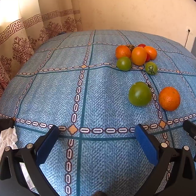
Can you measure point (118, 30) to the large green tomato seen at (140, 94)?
47.1 cm
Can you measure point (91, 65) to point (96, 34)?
24.1 cm
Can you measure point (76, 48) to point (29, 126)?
24.5 cm
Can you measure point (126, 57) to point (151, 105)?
10.0 cm
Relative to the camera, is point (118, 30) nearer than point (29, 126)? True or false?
False
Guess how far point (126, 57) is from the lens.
16.1 cm
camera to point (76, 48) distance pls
25.2 cm
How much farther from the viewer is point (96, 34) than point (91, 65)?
13.8 cm
